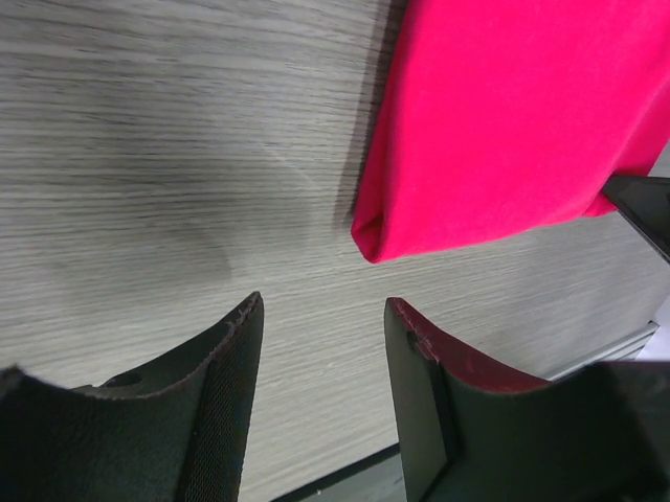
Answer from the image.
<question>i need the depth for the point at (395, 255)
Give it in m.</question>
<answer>0.174</answer>
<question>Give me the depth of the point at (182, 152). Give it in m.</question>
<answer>0.124</answer>
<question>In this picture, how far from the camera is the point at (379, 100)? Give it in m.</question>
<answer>0.150</answer>
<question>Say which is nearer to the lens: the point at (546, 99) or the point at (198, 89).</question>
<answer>point at (198, 89)</answer>
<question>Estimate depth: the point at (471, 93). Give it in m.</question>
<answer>0.157</answer>
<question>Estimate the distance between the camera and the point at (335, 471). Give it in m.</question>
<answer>0.300</answer>
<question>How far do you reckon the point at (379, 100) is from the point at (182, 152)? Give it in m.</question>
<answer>0.072</answer>
